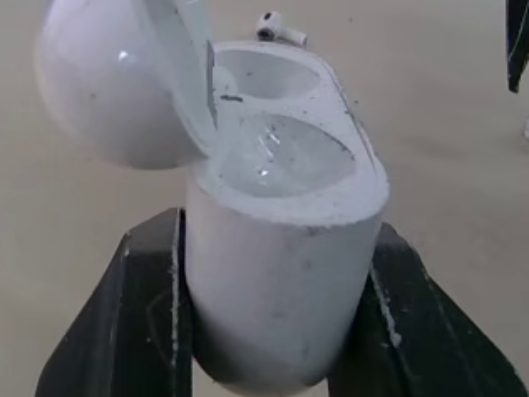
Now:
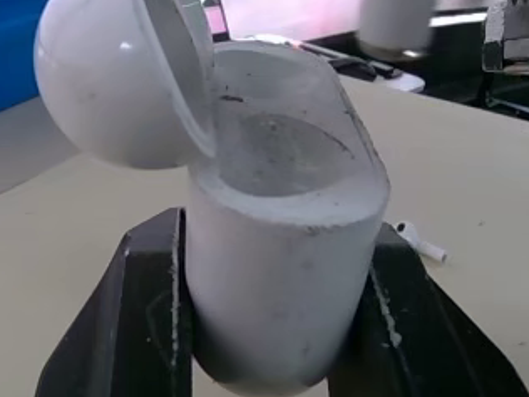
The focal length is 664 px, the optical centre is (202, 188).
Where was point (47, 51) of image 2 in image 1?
on the gripper
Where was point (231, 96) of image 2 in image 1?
on the gripper
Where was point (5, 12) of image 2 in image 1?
out of view
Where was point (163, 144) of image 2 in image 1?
on the gripper
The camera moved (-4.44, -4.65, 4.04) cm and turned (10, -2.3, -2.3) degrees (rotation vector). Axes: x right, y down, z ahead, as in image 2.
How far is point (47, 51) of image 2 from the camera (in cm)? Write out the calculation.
Same point in image 1: it moves with the camera, so can't triangulate
Estimated depth ~ 6.1 cm
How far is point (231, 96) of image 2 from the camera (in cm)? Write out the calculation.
Same point in image 1: it moves with the camera, so can't triangulate
Estimated depth ~ 7.8 cm
